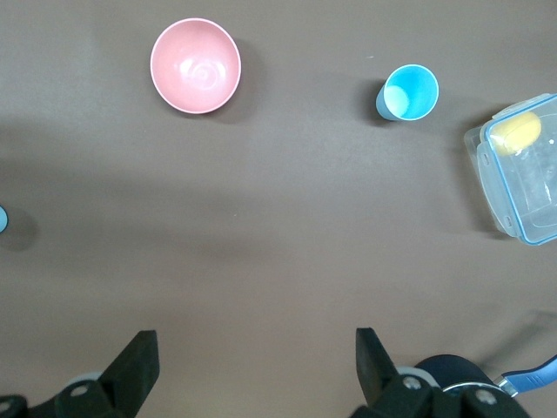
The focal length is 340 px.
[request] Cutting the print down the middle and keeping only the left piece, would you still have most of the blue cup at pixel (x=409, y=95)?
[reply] no
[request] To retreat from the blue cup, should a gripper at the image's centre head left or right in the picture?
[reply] left
